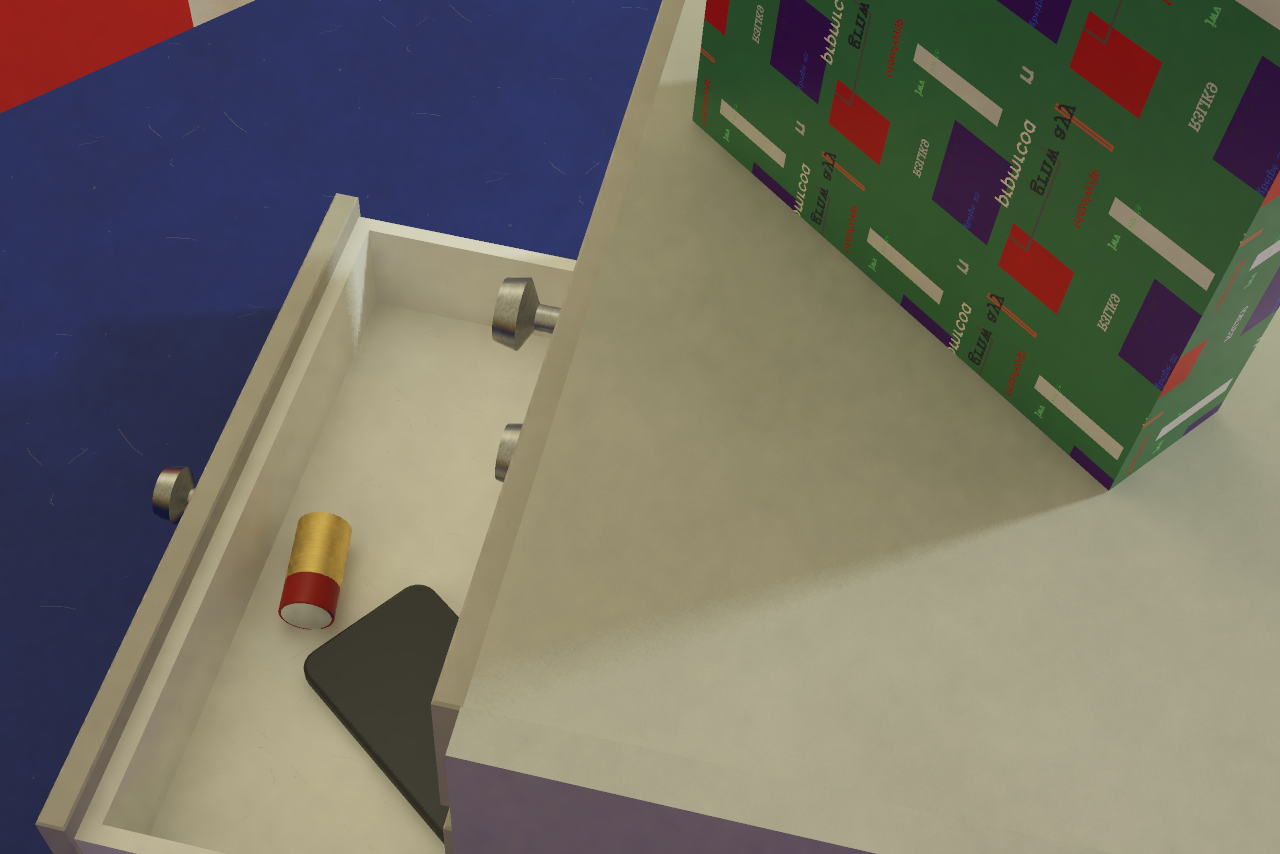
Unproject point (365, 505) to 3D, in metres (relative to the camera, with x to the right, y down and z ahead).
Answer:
(-0.137, 0.039, 0.777)

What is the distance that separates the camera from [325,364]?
78.4 cm

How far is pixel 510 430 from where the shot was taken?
25.22 inches

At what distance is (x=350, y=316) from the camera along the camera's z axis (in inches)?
31.93

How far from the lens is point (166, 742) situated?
0.67 metres

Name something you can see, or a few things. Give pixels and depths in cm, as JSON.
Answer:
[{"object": "battery", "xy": [315, 571], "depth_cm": 72.3}]

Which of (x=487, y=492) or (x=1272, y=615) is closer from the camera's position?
(x=1272, y=615)

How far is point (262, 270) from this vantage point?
35.03 inches

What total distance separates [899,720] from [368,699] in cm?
34.1

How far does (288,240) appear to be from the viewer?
905 millimetres

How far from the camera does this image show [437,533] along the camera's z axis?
770 mm

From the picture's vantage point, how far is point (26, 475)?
2.612 ft

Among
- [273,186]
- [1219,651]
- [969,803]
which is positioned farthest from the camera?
[273,186]

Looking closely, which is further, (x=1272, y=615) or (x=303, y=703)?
(x=303, y=703)

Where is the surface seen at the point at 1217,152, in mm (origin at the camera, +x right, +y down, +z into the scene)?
(142, -68, 383)

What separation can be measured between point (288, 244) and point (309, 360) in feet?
0.55

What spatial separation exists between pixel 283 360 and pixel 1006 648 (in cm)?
41.6

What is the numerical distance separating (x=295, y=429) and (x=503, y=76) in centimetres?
34.4
